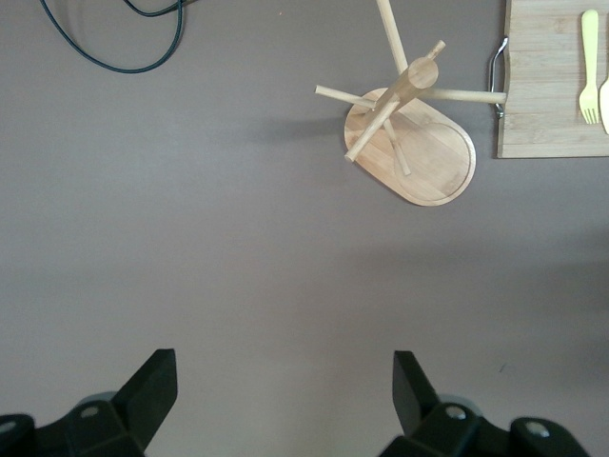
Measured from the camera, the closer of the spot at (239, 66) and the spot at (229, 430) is the spot at (239, 66).
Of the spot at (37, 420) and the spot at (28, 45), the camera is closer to the spot at (28, 45).
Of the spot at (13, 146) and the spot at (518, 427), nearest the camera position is the spot at (518, 427).
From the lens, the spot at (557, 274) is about 61.1 centimetres away.
